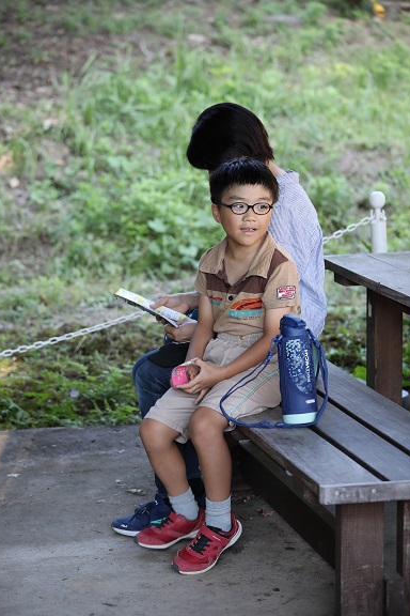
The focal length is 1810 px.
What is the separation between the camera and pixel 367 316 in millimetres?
7632

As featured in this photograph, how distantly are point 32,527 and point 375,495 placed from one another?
2164 mm

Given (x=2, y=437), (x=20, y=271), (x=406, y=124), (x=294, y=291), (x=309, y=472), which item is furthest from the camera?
(x=406, y=124)

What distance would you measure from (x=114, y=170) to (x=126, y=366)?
5297 mm

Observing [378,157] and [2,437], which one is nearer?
[2,437]

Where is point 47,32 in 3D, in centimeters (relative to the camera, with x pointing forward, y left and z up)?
(1858, 162, 282)

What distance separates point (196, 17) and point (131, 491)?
1279cm

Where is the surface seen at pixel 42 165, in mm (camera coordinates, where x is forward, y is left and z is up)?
(15328, 1379, 1207)

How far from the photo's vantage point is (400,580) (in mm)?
5020

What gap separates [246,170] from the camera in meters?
5.88

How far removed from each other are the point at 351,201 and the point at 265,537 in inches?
324

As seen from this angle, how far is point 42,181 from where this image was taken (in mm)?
15088

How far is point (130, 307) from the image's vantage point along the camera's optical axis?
1223 centimetres

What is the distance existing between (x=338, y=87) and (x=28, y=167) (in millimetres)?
3637

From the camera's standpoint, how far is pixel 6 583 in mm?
5701

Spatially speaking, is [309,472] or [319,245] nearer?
[309,472]

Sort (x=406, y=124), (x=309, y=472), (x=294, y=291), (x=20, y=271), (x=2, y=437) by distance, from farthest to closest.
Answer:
(x=406, y=124), (x=20, y=271), (x=2, y=437), (x=294, y=291), (x=309, y=472)

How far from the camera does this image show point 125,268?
13.4 meters

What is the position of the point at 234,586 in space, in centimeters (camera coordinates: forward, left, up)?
(560, -9, -86)

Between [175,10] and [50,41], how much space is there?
1.85 m

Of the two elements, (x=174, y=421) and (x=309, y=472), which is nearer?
(x=309, y=472)

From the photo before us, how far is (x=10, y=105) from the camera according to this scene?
1636 centimetres

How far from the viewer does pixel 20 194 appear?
1488 cm
